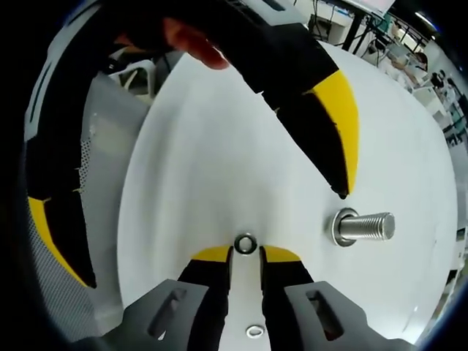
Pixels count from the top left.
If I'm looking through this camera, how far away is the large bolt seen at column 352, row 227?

Looks like 0.093 m.

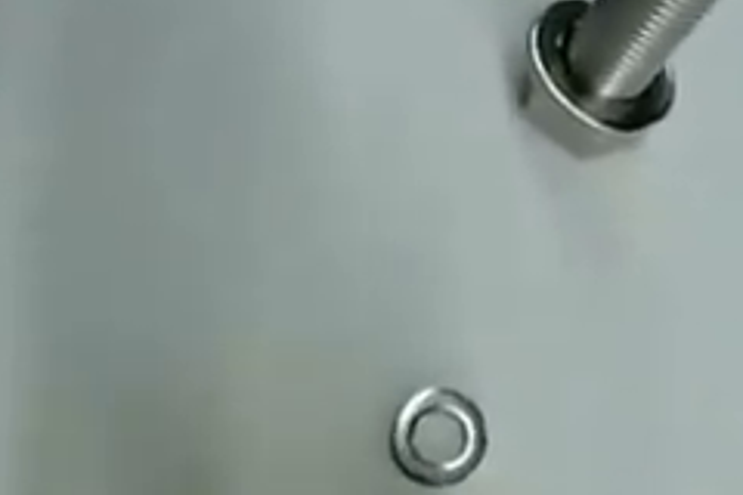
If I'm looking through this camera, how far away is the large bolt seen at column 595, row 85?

Looks like 0.120 m.

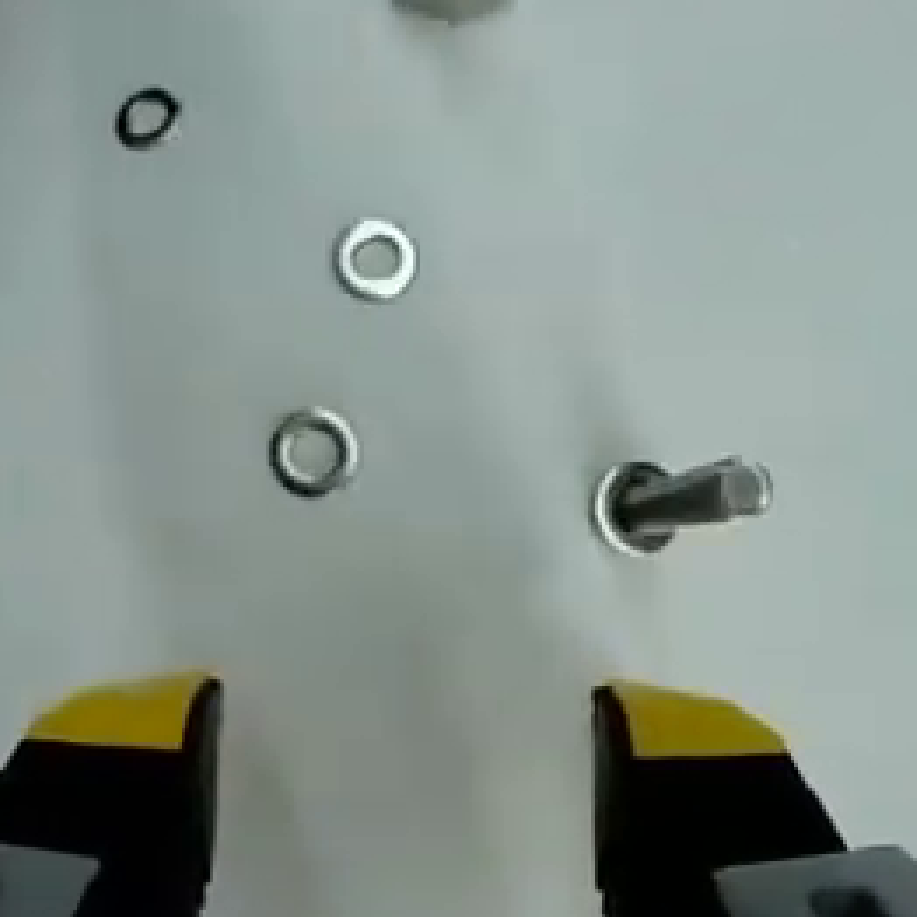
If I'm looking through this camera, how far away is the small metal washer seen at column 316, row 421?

Looks like 0.162 m.

